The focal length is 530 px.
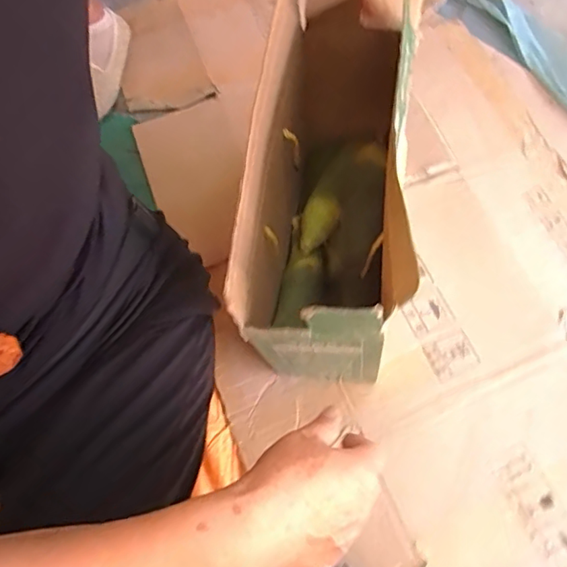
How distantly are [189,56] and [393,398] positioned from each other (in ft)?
2.38

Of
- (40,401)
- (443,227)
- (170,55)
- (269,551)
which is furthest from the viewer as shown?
(170,55)

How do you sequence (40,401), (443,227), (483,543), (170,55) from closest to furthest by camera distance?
(40,401) < (483,543) < (443,227) < (170,55)

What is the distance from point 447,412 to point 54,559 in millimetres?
550

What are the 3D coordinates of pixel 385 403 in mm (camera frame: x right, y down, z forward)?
(139, 161, 712)

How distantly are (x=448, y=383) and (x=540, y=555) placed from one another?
0.726ft

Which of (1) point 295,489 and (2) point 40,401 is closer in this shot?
(1) point 295,489

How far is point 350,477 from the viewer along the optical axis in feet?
1.04

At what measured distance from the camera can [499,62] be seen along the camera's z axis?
90.3 cm

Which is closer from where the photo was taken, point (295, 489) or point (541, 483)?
point (295, 489)

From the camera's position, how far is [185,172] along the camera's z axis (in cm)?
90.4

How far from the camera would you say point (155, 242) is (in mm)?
464

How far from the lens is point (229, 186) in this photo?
2.927 ft

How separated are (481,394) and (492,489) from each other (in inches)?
4.53

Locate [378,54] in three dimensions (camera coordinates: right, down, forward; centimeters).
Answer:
(11.4, -27.4, 61.3)

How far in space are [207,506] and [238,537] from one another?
22mm

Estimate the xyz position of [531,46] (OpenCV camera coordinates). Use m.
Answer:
(0.438, -0.419, 0.890)

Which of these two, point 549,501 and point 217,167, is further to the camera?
point 217,167

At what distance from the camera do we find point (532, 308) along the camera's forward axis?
72.3 cm

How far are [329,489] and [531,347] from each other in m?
0.51

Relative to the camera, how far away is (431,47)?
3.016ft

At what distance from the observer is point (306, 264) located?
2.235 feet

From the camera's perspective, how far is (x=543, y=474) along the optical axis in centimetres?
65.1
